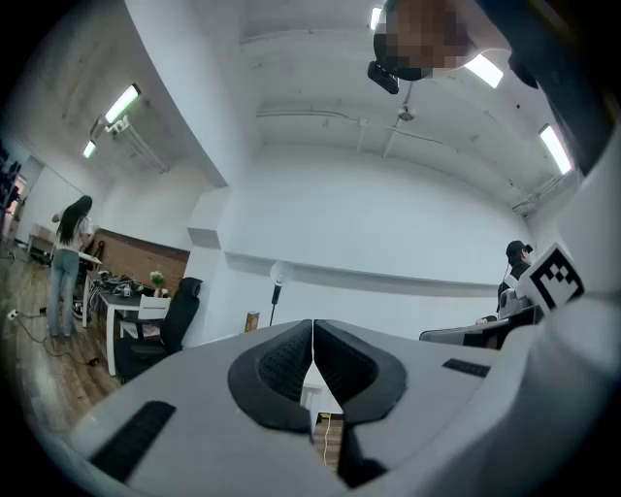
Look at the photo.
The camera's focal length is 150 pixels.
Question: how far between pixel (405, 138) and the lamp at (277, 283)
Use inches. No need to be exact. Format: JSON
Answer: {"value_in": 84}

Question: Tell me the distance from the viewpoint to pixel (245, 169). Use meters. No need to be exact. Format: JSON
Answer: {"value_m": 1.56}

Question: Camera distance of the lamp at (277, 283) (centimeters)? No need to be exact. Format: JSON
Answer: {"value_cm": 87}

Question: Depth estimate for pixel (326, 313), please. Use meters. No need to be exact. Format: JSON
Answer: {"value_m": 1.25}

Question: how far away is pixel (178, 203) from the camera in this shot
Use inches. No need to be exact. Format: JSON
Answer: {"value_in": 64}

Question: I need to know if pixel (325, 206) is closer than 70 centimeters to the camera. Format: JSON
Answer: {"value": false}

